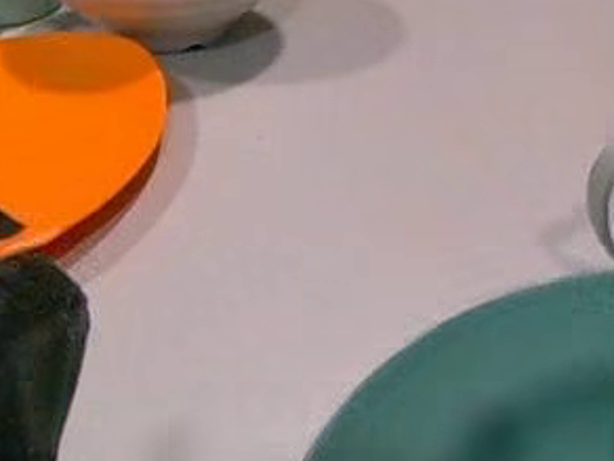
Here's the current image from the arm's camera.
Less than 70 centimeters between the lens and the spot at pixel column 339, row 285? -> Yes
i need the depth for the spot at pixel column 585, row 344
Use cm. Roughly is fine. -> About 24 centimeters
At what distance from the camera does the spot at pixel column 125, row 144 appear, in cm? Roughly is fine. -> About 36 centimeters
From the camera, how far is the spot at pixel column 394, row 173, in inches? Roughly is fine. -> About 14 inches
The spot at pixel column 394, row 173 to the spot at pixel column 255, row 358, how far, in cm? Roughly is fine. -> About 12 centimeters
